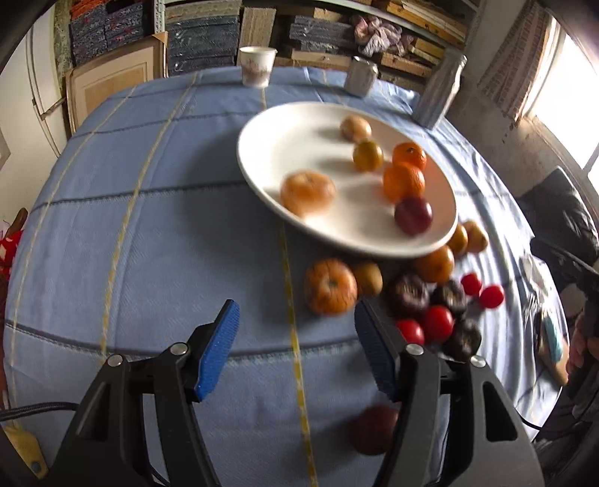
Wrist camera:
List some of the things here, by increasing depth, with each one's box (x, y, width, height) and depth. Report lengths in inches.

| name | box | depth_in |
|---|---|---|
| red cherry tomato | [396, 319, 29, 26] | 5.7 |
| red cherry tomato | [421, 305, 33, 39] | 6.1 |
| small brown fruit | [353, 262, 30, 35] | 6.5 |
| dark brown mushroom | [386, 274, 44, 45] | 6.6 |
| red cherry tomato | [460, 272, 22, 25] | 7.4 |
| small brown fruit | [447, 223, 21, 34] | 7.8 |
| small brown fruit | [463, 220, 26, 33] | 7.9 |
| orange tomato | [383, 163, 42, 40] | 8.2 |
| orange tomato | [392, 142, 35, 29] | 9.7 |
| white plate | [237, 102, 220, 156] | 10.0 |
| small brown fruit | [340, 115, 32, 28] | 10.7 |
| silver bottle | [412, 48, 55, 81] | 12.5 |
| paper cup | [239, 46, 38, 42] | 12.9 |
| silver can | [344, 56, 34, 41] | 14.6 |

